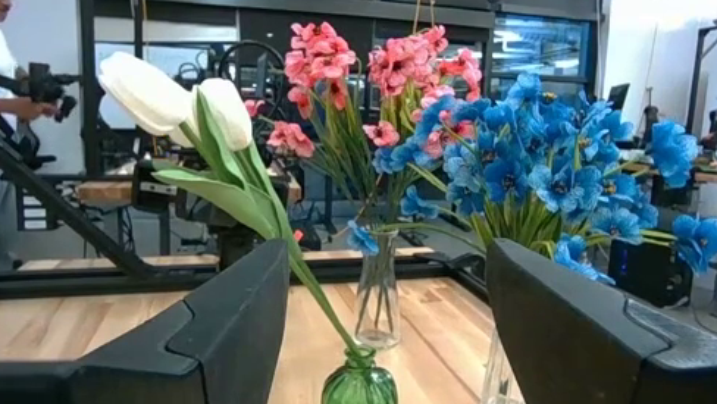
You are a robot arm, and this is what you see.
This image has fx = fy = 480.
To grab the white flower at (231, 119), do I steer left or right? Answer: left
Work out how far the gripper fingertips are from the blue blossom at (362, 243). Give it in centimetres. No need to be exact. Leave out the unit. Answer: 39
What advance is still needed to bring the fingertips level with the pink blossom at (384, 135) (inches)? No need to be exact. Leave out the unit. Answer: 13
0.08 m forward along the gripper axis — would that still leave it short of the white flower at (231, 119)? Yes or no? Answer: yes
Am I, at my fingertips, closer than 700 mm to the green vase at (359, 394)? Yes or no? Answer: yes
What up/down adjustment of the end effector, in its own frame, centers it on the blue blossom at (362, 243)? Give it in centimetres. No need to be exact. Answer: down by 18
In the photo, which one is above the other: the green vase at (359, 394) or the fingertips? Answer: the fingertips
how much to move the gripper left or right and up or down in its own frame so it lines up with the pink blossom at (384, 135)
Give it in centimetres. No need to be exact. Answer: right by 2 / down by 6
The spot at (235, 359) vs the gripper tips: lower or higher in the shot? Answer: lower
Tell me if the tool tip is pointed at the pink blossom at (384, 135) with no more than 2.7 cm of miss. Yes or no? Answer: no
